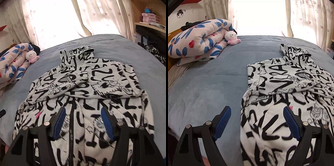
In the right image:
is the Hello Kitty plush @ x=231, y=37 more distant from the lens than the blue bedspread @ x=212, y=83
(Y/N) Y
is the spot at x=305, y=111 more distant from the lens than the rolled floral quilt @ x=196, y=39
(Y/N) N
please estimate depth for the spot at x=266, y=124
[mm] It's 213 millimetres away.
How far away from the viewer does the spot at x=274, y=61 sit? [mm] I'd estimate 492 millimetres.
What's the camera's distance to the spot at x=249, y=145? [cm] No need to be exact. Estimated at 15 centimetres.
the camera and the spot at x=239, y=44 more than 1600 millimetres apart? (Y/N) N
